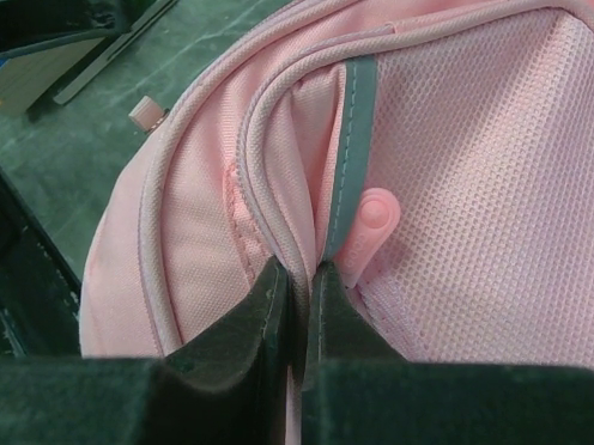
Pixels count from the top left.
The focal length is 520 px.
[request] How far away from the viewer does point [580, 65] sit? Reply in plain English.
[reply] I'd estimate 6.2 in.
[request] How far apart are point [593, 327] and point [570, 226] in real space, point to point? Reply in plain English.
[reply] Somewhere around 1.3 in.
[request] how far is point [430, 221] from point [138, 290] in real life
Reply in plain English.
[reply] About 3.6 in.
[request] Determine whether point [532, 346] is positioned at a distance of less than 15 in from the camera. Reply YES or NO.
[reply] YES
[request] Quick check: how far is point [437, 215] from point [532, 346]? Reply in plain English.
[reply] Straight line: 1.9 in.
[request] Checking: how far is point [430, 221] from my camera right now? Reply in plain English.
[reply] Maybe 6.1 in.
[request] In this picture, how far from the camera is point [570, 226]? Reply in plain English.
[reply] Around 6.2 in.
[request] Checking: how far is point [138, 290] from my camera right now? Reply in plain English.
[reply] Roughly 6.4 in.
